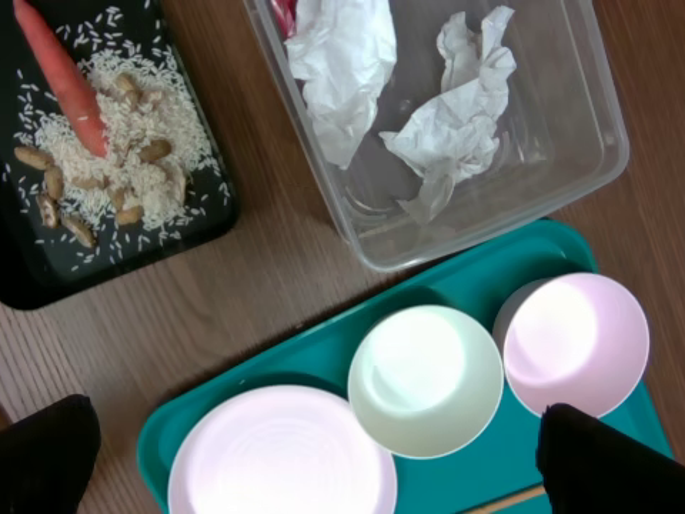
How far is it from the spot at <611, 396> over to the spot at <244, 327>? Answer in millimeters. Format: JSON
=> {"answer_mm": 303}
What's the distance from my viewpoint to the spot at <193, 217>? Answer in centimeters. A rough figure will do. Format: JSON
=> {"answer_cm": 36}
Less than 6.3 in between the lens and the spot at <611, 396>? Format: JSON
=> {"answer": false}
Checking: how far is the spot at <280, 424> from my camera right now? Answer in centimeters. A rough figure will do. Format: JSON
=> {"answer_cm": 39}
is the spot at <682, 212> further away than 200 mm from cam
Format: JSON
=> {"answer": true}
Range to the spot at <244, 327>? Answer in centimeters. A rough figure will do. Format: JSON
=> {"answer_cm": 38}
